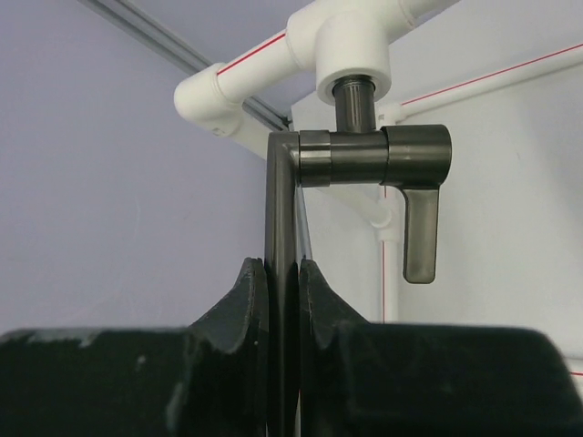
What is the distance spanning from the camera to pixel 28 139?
37.4 cm

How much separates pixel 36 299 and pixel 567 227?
0.581 m

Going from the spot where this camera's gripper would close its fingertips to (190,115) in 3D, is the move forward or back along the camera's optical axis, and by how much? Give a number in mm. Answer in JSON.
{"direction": "forward", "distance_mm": 112}

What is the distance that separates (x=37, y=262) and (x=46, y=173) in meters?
0.098

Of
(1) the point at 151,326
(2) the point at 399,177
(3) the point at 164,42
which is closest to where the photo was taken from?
(2) the point at 399,177

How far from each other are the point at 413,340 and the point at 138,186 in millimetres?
486

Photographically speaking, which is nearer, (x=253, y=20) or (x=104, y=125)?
(x=104, y=125)

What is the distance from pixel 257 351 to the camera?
81mm

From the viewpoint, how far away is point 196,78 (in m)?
0.249

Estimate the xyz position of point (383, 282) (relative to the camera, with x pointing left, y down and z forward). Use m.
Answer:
(-0.134, 0.092, 0.528)

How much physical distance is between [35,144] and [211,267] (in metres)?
0.263

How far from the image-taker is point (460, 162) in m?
0.518

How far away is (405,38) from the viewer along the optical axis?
2.082 ft

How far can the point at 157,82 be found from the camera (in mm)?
544

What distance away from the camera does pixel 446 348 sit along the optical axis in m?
0.033

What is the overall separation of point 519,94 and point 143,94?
1.746 ft

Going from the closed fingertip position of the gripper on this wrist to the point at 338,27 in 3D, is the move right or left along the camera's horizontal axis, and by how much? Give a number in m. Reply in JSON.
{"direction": "right", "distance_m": 0.025}

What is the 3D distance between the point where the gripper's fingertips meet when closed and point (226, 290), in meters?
0.410

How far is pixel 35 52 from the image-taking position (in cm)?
40.7

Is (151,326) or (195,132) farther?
(195,132)

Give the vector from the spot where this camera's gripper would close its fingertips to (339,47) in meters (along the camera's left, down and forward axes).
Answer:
(-0.025, -0.098, 0.015)

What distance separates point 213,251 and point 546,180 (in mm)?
458

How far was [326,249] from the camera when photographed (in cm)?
62.5

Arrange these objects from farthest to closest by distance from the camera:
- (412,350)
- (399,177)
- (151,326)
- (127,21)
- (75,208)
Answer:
(127,21) > (151,326) > (75,208) > (399,177) > (412,350)

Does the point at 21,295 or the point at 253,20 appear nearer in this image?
the point at 21,295

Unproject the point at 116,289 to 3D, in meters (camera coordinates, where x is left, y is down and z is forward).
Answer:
(0.200, 0.079, 0.404)

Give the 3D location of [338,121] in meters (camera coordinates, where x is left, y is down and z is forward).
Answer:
(-0.021, -0.045, 0.163)
